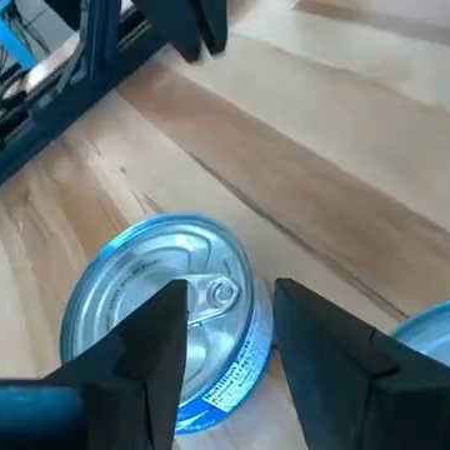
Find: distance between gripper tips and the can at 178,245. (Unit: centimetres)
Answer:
5.8 centimetres.
